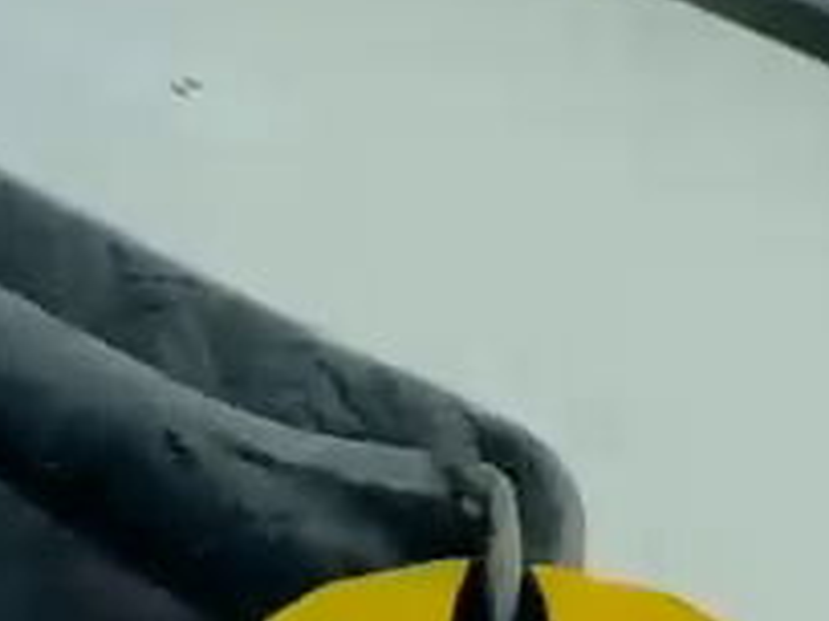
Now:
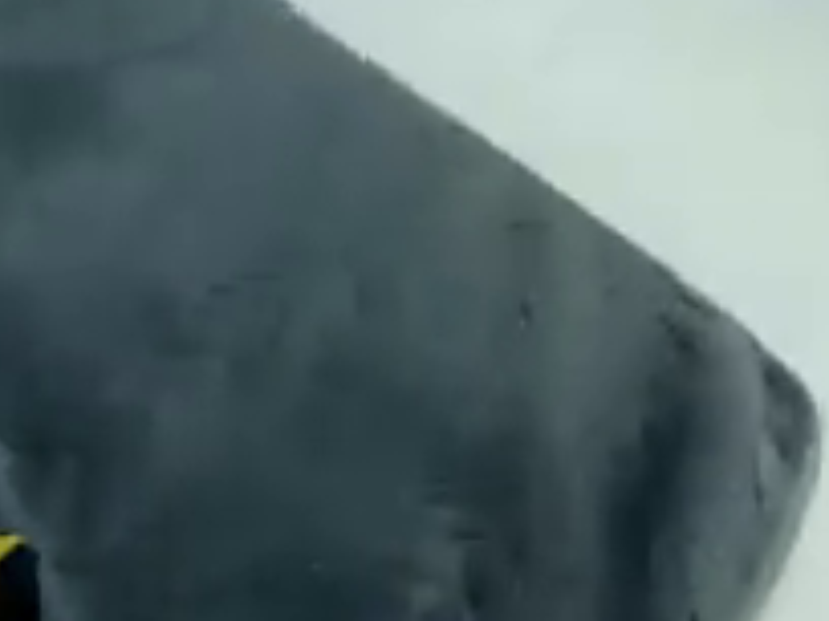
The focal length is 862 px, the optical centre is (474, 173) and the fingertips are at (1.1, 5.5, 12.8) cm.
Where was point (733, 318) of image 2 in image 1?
[424, 383]
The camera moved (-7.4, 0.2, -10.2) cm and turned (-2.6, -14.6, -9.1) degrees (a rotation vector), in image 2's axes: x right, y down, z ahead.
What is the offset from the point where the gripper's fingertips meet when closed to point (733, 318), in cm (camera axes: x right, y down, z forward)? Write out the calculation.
Same point in image 1: (424, 383)
Lens distortion: too large to triangulate
Estimated depth: about 32.1 cm
Right of the camera: about 10.0 cm
Down from the camera: about 5.7 cm
Offset = (right, down, depth) - fingertips = (10.0, 5.7, 32.1) - (1.1, 5.5, 12.8) = (8.9, 0.2, 19.3) cm
Between the fingers? no
